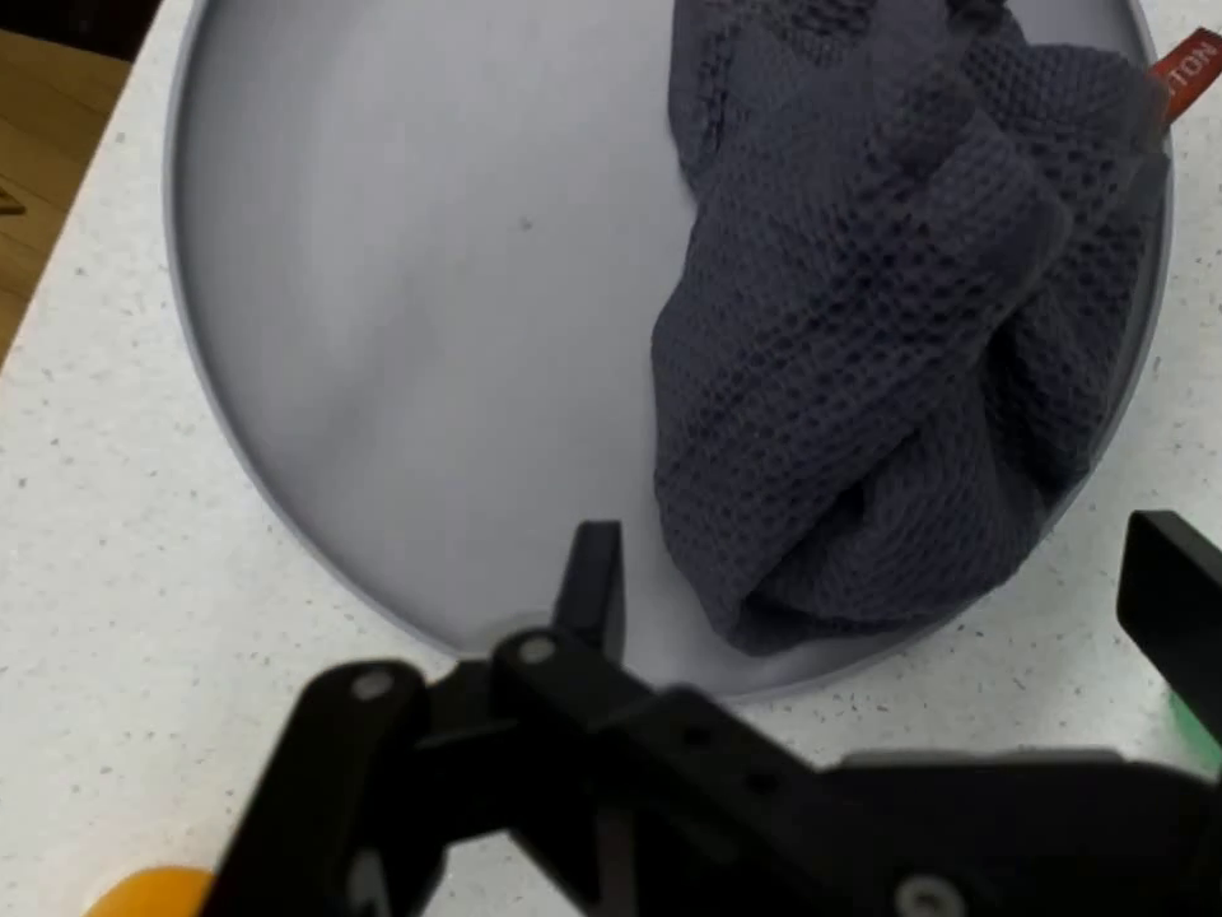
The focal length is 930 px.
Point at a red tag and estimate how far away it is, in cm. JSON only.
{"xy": [1195, 61], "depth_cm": 22.7}
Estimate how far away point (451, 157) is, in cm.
24.9
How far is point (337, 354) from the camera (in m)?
0.26
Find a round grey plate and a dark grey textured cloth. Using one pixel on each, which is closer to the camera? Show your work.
Round grey plate: pixel (432, 212), depth ≈ 25.3 cm
Dark grey textured cloth: pixel (924, 163), depth ≈ 16.8 cm
Depths: 16.8 < 25.3
Closer to the camera: dark grey textured cloth
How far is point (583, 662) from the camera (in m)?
0.11
